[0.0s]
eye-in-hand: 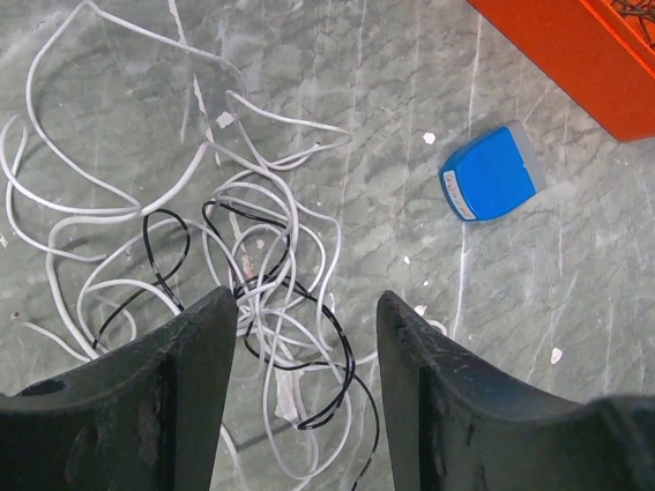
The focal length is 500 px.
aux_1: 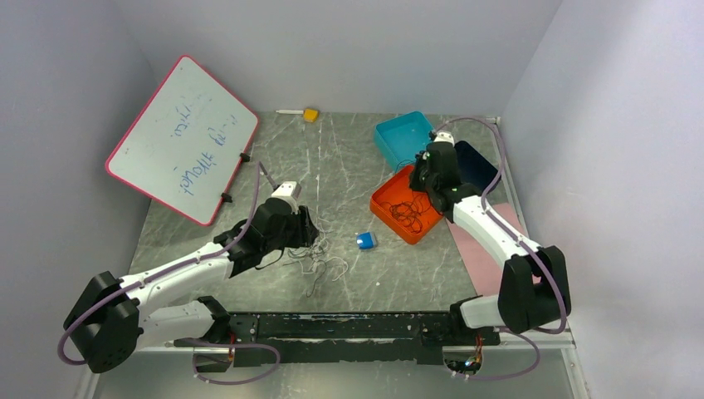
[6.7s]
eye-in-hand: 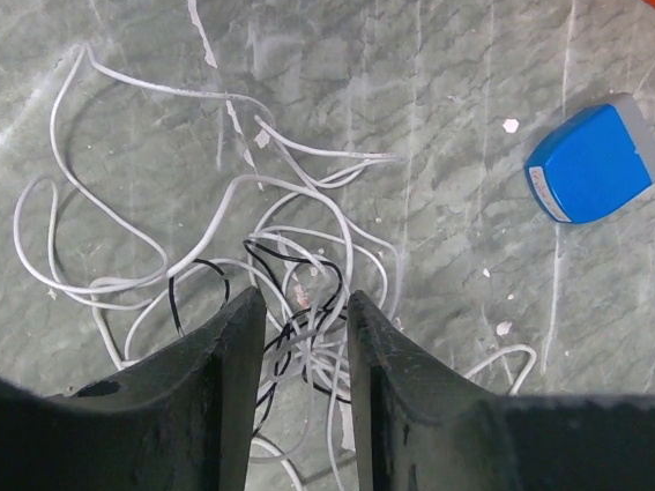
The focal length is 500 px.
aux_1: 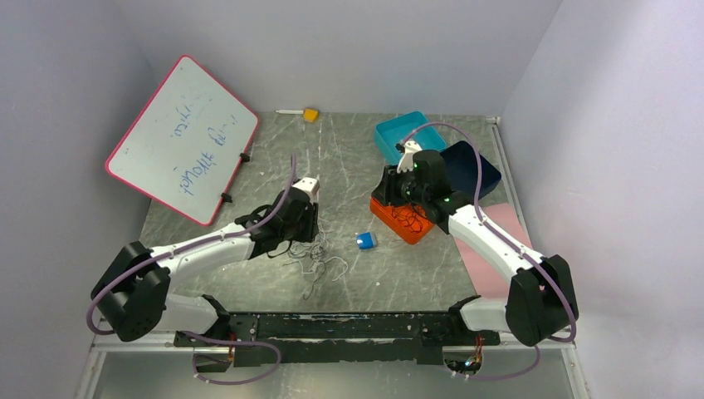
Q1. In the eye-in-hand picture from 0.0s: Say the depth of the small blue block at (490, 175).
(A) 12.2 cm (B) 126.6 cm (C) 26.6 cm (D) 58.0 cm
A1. C

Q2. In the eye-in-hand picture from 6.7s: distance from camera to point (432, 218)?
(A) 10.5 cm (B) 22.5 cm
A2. B

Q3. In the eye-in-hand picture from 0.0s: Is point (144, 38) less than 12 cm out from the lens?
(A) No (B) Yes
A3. A

